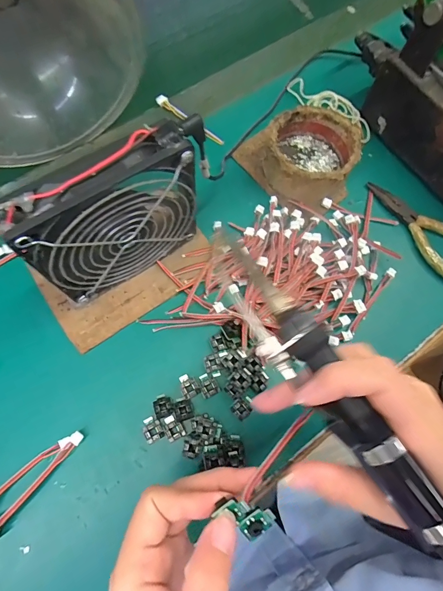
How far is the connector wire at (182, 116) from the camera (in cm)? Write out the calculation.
Endpoints: (157, 97), (221, 145)
Real size ≈ 8.4 cm
Apparent size = √((221 - 157)² + (145 - 97)²) = 80 px
Focal length ≈ 350 px
Distance = focal length × real size / apparent size = 350 × 8.4 / 80 = 36.8 cm
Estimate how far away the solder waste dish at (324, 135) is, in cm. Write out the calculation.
Endpoints: (272, 143), (363, 143)
Real size ≈ 8.7 cm
Apparent size = 363 - 272 = 91 px
Distance = focal length × real size / apparent size = 350 × 8.7 / 91 = 33.5 cm
